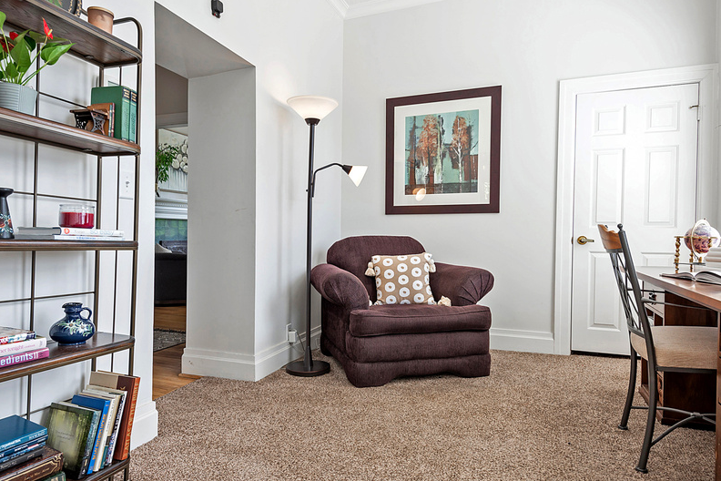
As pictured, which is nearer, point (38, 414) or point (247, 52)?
point (38, 414)

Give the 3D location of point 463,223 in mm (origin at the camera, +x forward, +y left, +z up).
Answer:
(3791, -828, 135)

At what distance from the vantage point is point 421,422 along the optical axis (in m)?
2.19

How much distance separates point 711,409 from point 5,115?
2.84 metres

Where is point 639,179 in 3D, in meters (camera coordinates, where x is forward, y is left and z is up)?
(3.40, -1.99, 0.43)

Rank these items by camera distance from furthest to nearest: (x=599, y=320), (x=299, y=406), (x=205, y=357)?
(x=599, y=320) > (x=205, y=357) > (x=299, y=406)

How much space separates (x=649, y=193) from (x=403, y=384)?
2.24 m

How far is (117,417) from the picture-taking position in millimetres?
1528

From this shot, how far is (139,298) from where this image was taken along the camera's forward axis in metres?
1.97

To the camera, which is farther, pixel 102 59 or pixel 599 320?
pixel 599 320

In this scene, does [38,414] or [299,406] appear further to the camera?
[299,406]

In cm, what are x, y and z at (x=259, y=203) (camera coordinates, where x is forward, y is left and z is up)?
(288, 62, 23)

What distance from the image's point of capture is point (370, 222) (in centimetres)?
404

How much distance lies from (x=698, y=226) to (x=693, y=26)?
1866mm

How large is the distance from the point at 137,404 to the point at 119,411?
43cm

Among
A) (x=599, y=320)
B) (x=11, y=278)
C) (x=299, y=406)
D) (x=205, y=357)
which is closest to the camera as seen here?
(x=11, y=278)

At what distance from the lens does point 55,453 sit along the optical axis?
1.37 metres

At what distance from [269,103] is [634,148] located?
259 cm

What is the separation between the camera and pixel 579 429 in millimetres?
2109

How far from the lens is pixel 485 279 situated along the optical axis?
3.10 m

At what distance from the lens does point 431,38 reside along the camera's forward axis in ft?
12.7

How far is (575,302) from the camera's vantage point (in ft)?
11.6

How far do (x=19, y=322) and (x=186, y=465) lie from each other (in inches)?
30.1
